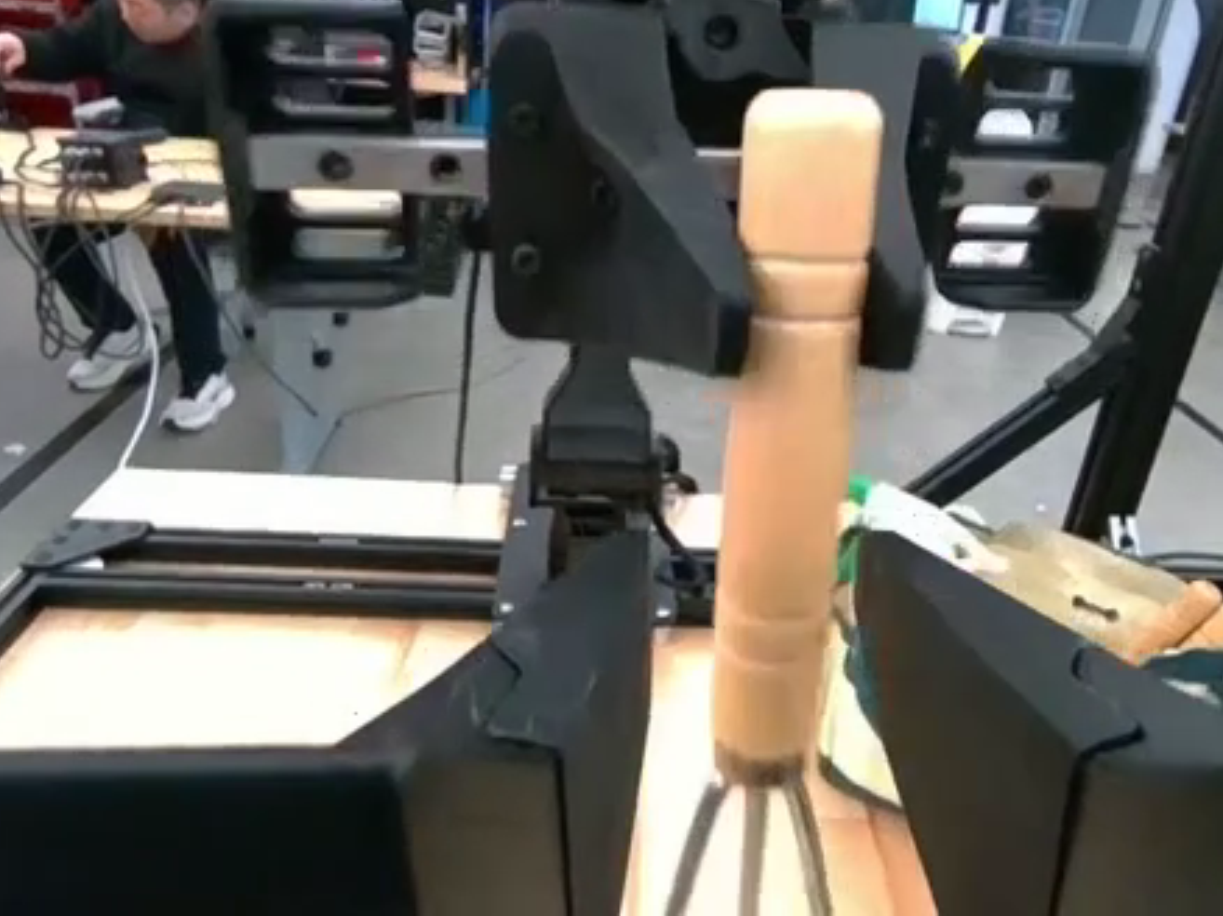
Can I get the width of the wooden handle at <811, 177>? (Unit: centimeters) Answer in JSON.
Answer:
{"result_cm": 1.5}
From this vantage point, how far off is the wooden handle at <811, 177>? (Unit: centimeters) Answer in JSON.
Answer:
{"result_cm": 10.8}
